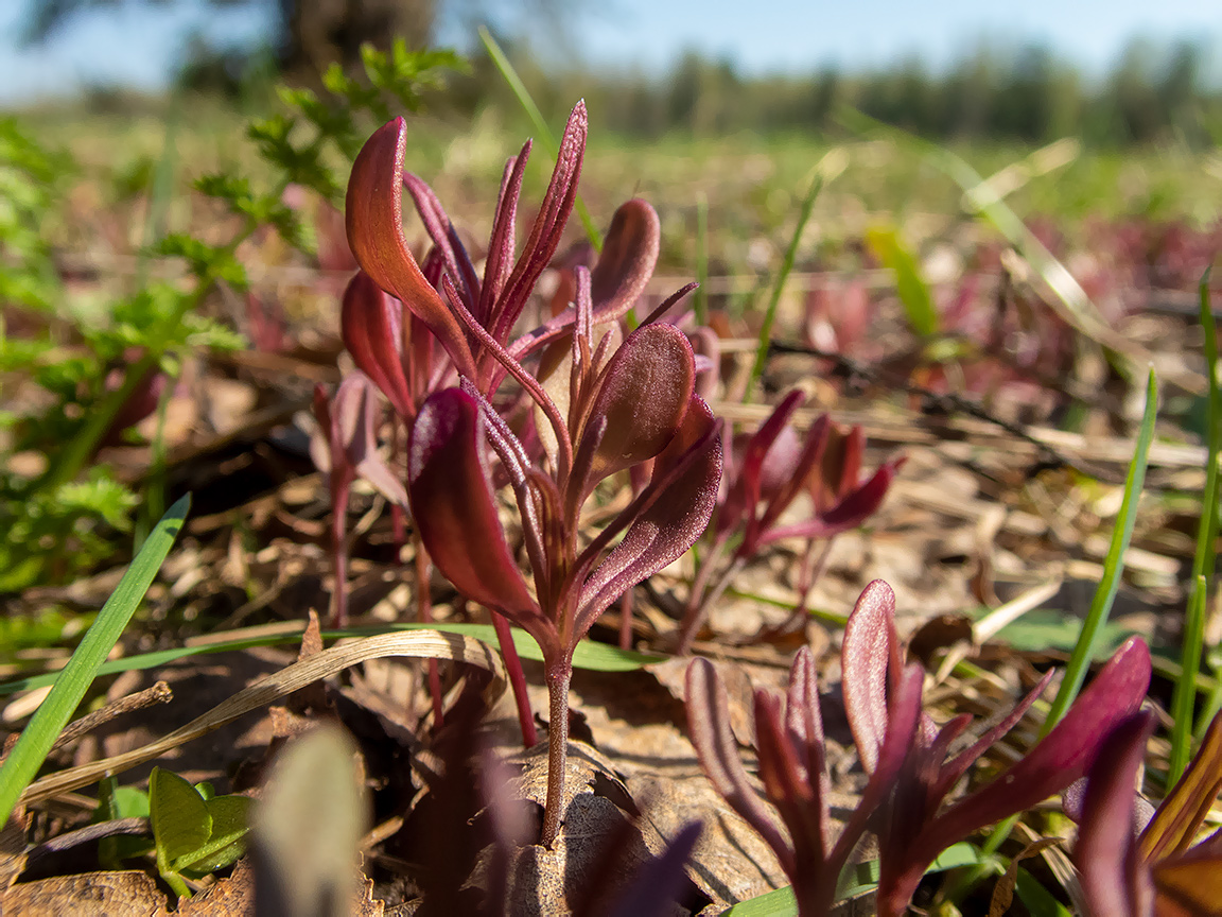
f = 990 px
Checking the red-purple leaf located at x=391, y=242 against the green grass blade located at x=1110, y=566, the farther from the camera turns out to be the green grass blade.
